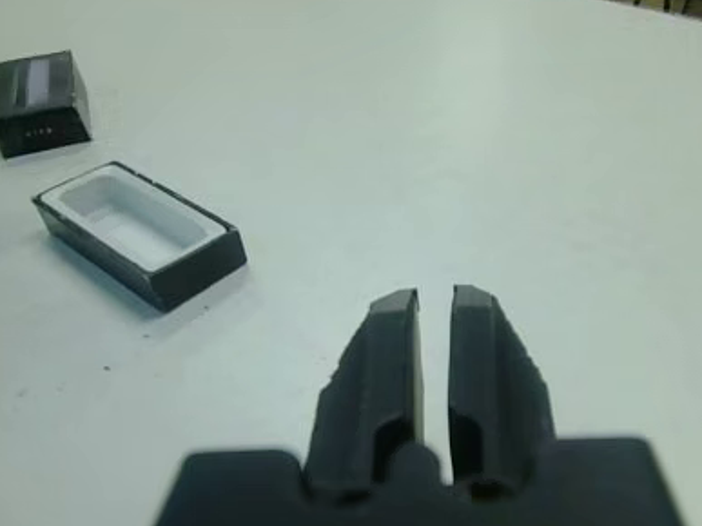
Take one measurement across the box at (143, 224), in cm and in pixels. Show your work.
True span: about 5.3 cm
Opposite edges: (110, 272), (168, 189)
Span in pixels = sqrt((168 - 110)^2 + (272 - 189)^2) = 101 px
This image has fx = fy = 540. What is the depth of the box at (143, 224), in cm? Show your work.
Distance = focal length * true span / span in pixels = 540 * 5.3 / 101 = 28.3 cm
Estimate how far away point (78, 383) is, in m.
0.221
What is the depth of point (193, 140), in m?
0.368
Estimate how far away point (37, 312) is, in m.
0.249
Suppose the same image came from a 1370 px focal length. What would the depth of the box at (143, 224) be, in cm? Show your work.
Distance = focal length * true span / span in pixels = 1370 * 5.3 / 101 = 71.9 cm
